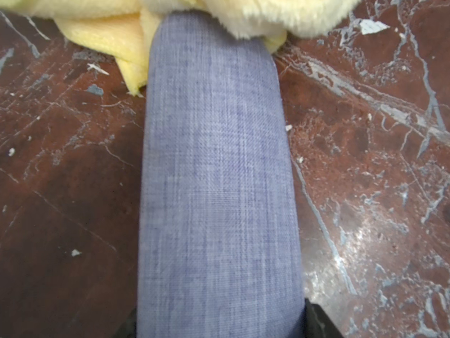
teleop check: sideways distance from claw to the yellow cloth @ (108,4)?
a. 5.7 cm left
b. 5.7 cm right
a
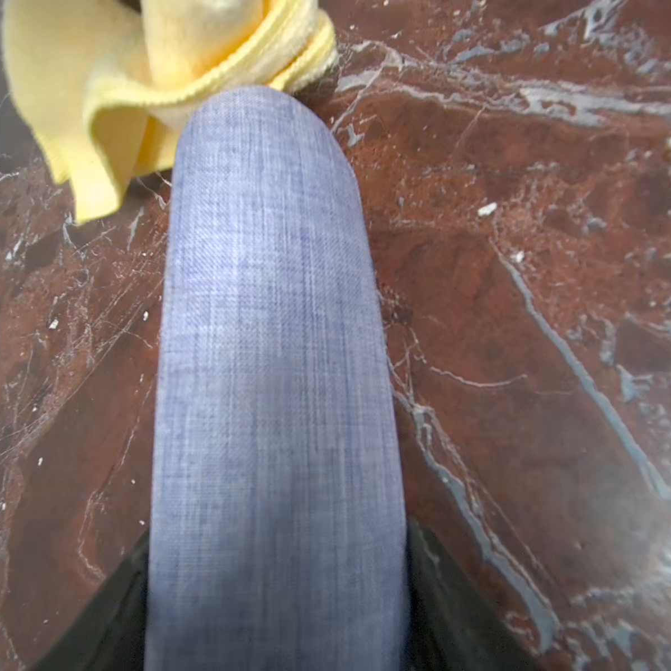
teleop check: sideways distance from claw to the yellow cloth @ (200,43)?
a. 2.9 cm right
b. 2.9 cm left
b
